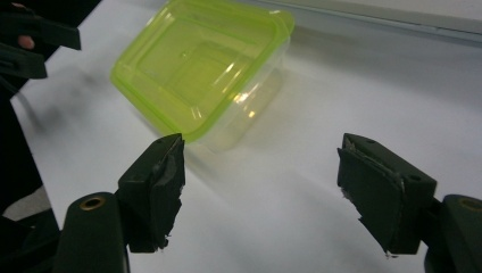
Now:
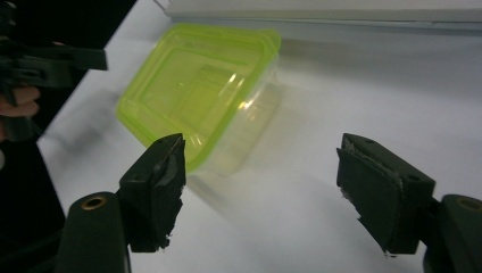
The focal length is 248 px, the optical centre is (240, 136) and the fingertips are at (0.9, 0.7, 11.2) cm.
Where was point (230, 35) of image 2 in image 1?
[243, 11]
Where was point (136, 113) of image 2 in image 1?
[131, 79]
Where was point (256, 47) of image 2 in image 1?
[268, 28]
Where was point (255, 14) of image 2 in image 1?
out of view
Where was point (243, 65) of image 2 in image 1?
[252, 45]
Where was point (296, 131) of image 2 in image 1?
[295, 117]
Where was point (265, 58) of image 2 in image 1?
[276, 41]
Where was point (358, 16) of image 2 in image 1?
[368, 12]
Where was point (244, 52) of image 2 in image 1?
[256, 31]
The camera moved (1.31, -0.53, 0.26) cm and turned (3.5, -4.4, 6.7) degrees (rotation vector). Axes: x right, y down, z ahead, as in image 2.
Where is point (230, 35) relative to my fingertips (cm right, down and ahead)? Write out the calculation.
Match in image 1: (243, 11)
Lens distortion: small
Without the rotation = (243, 11) rotated by (-3.5, 4.4, -6.7) degrees = (248, 29)
Shift in x = 248 - 230 = 18 px
Pixels from centre = 248 - 240 = 8 px
Depth = (focal length × move right - pixels from centre × move ahead) / shift = (248 × 1.31 - 8 × 0.26) / 18 = (324.88 - 2.08) / 18 = 322.8 / 18 = 17.9 cm
Right of the camera = (x - centre x) × depth / focal length = (230 - 240) × 17.9 / 248 = -0.7 cm
Down from the camera = (y - centre y) × depth / focal length = (35 - 136) × 17.9 / 248 = -7.3 cm
Offset = (right, down, depth) - fingertips = (-0.7, -7.3, 17.9) - (0.9, 0.7, 11.2) = (-1.6, -8.0, 6.7) cm
If I closed now, would that point be between the fingertips? no
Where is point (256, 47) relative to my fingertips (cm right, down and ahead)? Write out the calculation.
Match in image 1: (268, 28)
Lens distortion: small
Without the rotation = (268, 28) rotated by (-3.5, 4.4, -6.7) degrees = (275, 41)
Shift in x = 275 - 256 = 19 px
Pixels from centre = 275 - 240 = 35 px
Depth = (focal length × move right - pixels from centre × move ahead) / shift = (248 × 1.31 - 35 × 0.26) / 19 = (324.88 - 9.1) / 19 = 315.78 / 19 = 16.6 cm
Right of the camera = (x - centre x) × depth / focal length = (256 - 240) × 16.6 / 248 = 1.1 cm
Down from the camera = (y - centre y) × depth / focal length = (47 - 136) × 16.6 / 248 = -6.0 cm
Offset = (right, down, depth) - fingertips = (1.1, -6.0, 16.6) - (0.9, 0.7, 11.2) = (0.2, -6.7, 5.4) cm
If I closed now, would that point be between the fingertips? no
